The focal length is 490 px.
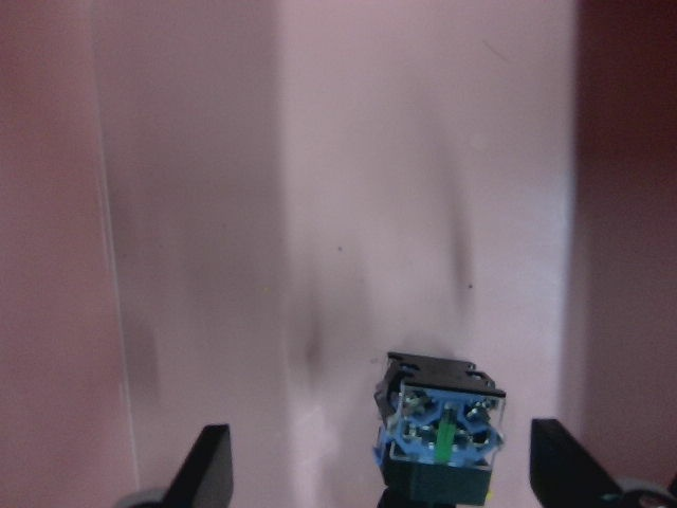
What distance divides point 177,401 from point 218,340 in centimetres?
2.6

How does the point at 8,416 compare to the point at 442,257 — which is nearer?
the point at 8,416

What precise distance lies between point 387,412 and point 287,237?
63 mm

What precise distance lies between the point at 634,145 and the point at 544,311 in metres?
0.063

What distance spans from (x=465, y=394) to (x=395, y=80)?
98mm

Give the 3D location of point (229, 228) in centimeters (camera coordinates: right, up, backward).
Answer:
(-3.6, 0.9, -15.9)

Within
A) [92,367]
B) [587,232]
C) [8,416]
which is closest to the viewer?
[8,416]

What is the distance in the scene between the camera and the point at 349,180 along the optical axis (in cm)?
15.9

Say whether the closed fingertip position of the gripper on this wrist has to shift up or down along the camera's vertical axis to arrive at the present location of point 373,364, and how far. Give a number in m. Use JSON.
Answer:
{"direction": "up", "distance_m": 0.020}

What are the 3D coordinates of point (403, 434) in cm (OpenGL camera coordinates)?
(1.9, -5.2, -14.3)

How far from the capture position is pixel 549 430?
13.5 centimetres

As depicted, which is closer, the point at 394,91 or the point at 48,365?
the point at 48,365

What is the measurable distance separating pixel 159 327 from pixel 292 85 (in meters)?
0.090

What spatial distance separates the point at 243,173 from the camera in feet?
0.514

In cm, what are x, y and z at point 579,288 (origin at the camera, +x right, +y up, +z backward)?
(8.3, -1.1, -17.0)

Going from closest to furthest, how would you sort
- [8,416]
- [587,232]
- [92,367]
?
[8,416]
[92,367]
[587,232]

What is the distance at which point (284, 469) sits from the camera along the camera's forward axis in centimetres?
17.4

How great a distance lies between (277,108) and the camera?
15.4 cm

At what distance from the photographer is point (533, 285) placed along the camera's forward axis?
169mm

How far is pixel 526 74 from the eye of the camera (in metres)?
0.158

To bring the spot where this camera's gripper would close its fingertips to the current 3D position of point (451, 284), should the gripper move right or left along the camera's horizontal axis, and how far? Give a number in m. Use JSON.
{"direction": "right", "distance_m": 0.026}

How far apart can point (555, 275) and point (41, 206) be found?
6.20 inches

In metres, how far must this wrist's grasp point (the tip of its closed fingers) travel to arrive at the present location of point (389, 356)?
0.025

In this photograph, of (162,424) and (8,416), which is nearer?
(8,416)

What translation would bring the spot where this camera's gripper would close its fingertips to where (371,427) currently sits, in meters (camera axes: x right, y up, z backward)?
(-0.001, -0.003, -0.013)

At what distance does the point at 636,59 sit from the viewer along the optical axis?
0.159m

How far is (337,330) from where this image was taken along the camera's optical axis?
0.548ft
